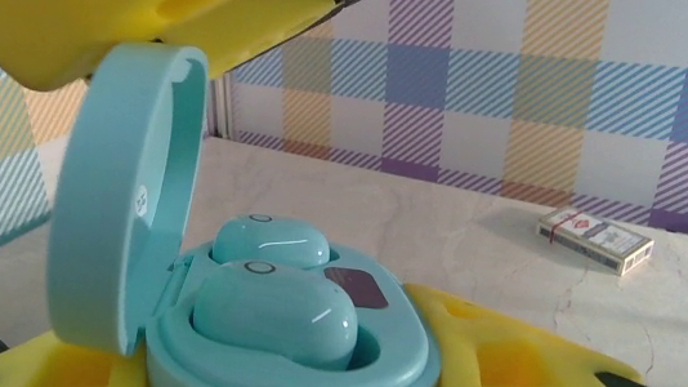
Q1. When pixel columns are numbered from the right, which object has the smaller column index, the blue earbud seen at (290,312) or the lid?
A1. The blue earbud

Q2. Which of the lid or the blue earbud seen at (290,312) does not have the other one to its left, from the camera's view?
A2. The lid

Q3. If the picture were mirrored top-to-bottom, would the lid then sit nearer the top edge than the blue earbud seen at (290,312)?
A3. No

